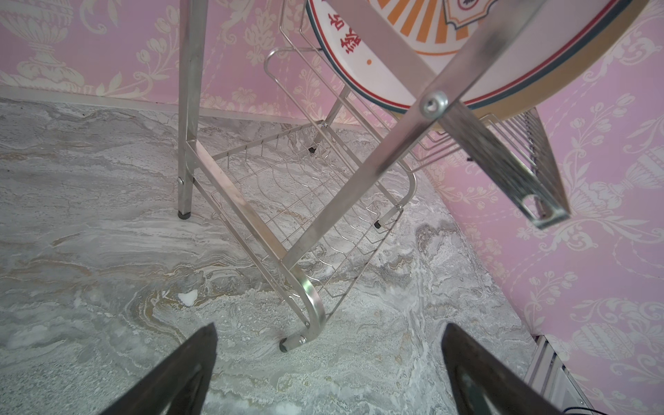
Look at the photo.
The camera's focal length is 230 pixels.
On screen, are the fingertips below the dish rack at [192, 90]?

yes

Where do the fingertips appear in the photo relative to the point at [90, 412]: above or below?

above

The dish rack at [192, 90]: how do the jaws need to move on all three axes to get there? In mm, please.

left 117 millimeters, up 79 millimeters, forward 156 millimeters

